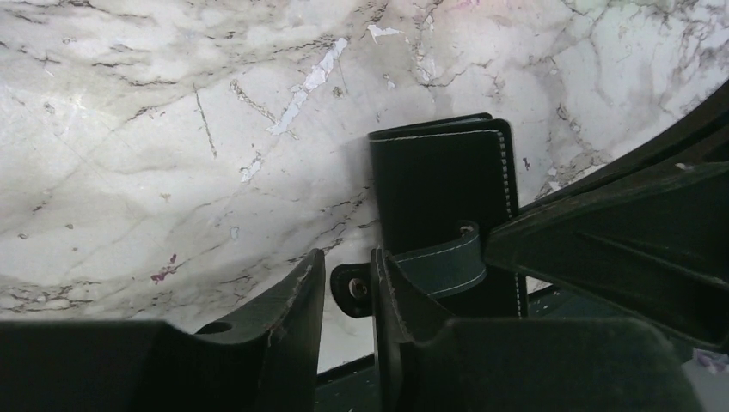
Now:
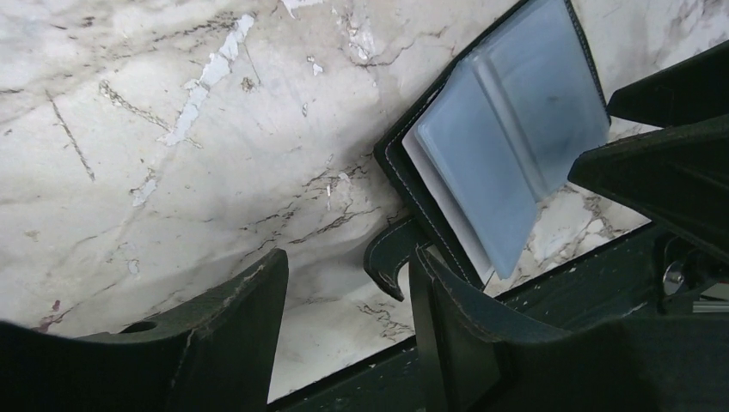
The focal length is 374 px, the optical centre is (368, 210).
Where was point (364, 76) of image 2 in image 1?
[426, 94]
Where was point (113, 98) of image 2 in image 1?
[238, 93]
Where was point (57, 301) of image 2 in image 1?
[174, 255]
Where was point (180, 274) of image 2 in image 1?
[268, 243]
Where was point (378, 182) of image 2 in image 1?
hidden
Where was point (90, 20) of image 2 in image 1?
[232, 33]
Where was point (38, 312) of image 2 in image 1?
[159, 262]
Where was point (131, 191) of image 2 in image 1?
[241, 169]
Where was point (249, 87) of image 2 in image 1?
[338, 94]
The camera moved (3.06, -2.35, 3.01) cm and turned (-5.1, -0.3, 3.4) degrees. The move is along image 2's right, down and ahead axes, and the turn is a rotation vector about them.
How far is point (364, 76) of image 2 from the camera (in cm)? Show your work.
In image 1: (426, 94)
Lens distortion: small
With the camera's turn undone = (426, 94) rotated by (5.1, 0.3, -3.4) degrees = (422, 53)
Shift in x = 422 − 364 = 58 px
Pixels from centre = 422 − 368 = 54 px
Depth = (focal length × move right − pixels from centre × move ahead) / shift = (374 × 3.06 − 54 × 3.01) / 58 = (1144.44 − 162.54) / 58 = 981.9 / 58 = 16.9 cm
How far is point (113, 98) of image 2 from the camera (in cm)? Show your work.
In image 1: (238, 93)
Lens distortion: small
With the camera's turn undone = (238, 93) rotated by (5.1, 0.3, -3.4) degrees = (228, 64)
Shift in x = 228 − 113 = 115 px
Pixels from centre = 228 − 368 = -140 px
Depth = (focal length × move right − pixels from centre × move ahead) / shift = (374 × 3.06 − (-140) × 3.01) / 115 = (1144.44 − (-421.4)) / 115 = 1565.84 / 115 = 13.6 cm
